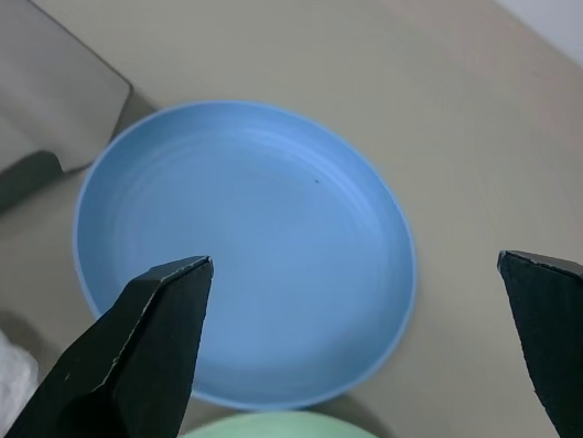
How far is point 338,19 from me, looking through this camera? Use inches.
~16.2 in
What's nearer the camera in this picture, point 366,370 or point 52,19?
point 366,370
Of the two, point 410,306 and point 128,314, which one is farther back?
point 410,306
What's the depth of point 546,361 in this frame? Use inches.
~3.2 in
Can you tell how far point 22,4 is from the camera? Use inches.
~11.2 in
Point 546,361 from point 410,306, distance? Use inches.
~6.7 in
